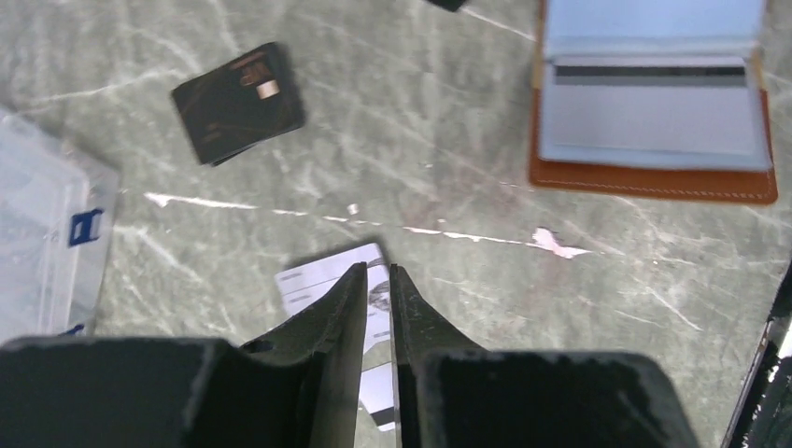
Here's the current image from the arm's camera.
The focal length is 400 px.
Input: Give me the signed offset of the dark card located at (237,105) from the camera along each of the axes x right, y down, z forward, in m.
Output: [-0.106, -0.082, 0.270]
